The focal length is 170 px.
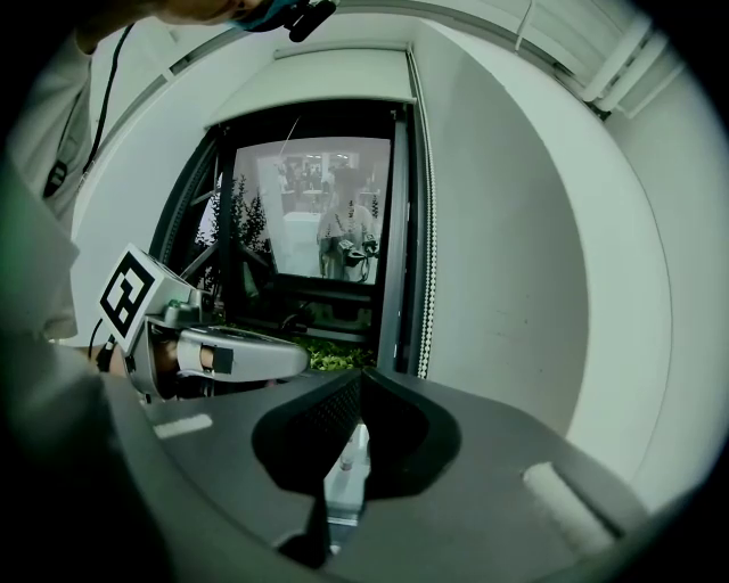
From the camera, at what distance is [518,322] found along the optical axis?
10.1 cm

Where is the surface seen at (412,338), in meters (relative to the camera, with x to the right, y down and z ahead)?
(0.076, 0.081, 0.266)

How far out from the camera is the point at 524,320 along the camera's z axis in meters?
0.096

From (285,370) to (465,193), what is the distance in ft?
0.921

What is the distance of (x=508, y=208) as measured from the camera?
0.378ft

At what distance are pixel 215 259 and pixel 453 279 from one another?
82.5 centimetres

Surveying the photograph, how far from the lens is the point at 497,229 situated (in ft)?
0.436

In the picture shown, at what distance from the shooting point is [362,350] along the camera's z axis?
786mm

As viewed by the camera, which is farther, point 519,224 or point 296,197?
point 296,197

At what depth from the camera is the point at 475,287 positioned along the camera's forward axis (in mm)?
165

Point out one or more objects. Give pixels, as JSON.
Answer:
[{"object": "window", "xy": [325, 204]}]

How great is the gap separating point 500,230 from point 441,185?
19.8 centimetres

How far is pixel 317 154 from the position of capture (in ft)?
1.615

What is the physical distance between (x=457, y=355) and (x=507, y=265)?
11.7 centimetres

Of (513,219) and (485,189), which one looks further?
(485,189)

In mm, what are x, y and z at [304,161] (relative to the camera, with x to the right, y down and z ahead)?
(-214, -447, 504)

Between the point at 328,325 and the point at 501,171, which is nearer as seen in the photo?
the point at 501,171

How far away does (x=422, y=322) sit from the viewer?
0.880ft
